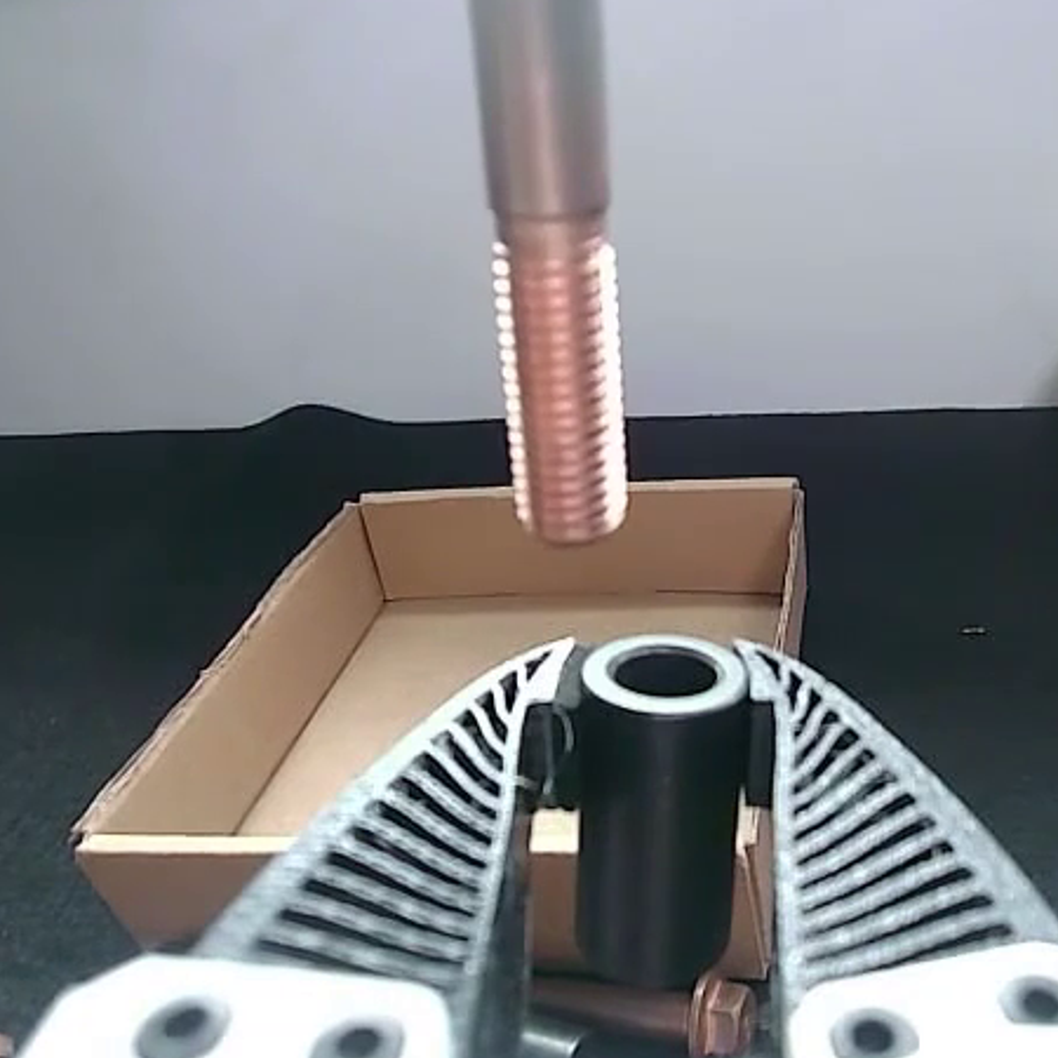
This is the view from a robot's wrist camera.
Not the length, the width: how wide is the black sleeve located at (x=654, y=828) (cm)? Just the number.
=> 1.8
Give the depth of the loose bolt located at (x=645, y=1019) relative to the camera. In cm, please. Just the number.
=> 23.1
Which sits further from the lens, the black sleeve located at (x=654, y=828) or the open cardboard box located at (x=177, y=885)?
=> open cardboard box
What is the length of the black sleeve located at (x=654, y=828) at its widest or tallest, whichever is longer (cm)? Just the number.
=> 4.2
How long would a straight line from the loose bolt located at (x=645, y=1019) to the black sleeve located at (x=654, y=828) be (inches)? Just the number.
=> 5.4
